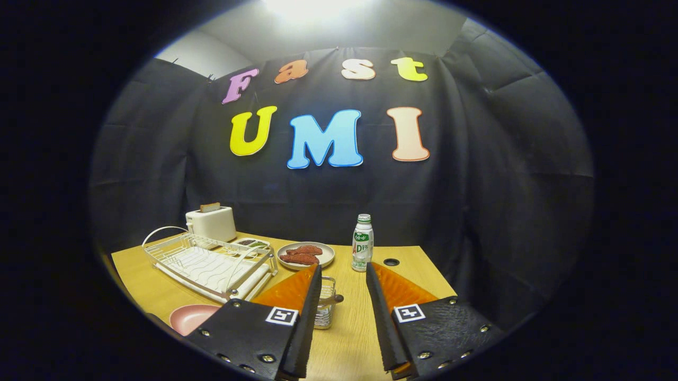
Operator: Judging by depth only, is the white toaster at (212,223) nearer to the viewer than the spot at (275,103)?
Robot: yes
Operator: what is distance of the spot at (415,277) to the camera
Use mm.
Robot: 403
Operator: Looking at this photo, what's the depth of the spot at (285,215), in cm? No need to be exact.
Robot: 74
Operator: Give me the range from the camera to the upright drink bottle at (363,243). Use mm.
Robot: 448
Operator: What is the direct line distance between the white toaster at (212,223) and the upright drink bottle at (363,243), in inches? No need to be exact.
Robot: 22
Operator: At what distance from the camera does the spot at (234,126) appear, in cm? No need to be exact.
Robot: 77
